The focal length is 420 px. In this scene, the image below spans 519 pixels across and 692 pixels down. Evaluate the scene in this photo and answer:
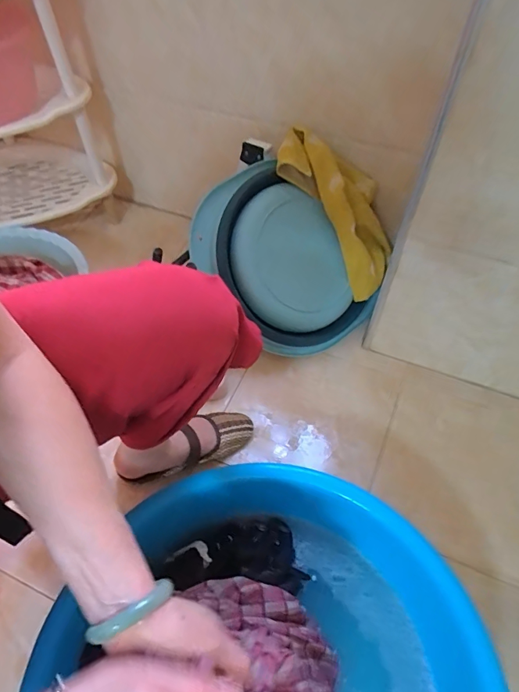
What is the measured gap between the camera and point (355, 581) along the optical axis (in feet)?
1.826

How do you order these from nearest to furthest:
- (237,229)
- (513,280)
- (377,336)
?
(513,280), (237,229), (377,336)

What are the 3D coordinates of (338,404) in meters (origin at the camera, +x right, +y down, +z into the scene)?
(0.151, 0.114, 0.806)

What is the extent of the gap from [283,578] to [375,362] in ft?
1.551

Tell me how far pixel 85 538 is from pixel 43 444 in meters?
0.076

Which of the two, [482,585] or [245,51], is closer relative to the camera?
[482,585]

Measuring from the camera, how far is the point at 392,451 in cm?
75.2

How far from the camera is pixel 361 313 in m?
0.873

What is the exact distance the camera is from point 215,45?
0.811 meters

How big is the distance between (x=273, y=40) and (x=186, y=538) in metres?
0.827

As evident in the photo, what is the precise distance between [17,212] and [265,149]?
2.057 feet

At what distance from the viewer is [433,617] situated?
50.2cm

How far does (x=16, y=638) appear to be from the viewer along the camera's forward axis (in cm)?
58.3

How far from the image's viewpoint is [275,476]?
1.821ft

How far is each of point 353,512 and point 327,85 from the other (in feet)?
2.335

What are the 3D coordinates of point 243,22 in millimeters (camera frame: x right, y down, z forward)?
(-28, -556, 772)

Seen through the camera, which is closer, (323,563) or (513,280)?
(323,563)

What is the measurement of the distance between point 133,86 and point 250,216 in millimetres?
456

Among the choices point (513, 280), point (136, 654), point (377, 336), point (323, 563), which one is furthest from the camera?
point (377, 336)

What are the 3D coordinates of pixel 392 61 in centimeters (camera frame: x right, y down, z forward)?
(25.6, -54.3, 85.7)

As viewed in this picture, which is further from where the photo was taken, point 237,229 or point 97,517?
point 237,229

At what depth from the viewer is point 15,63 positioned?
0.900 metres

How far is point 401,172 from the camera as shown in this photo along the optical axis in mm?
835
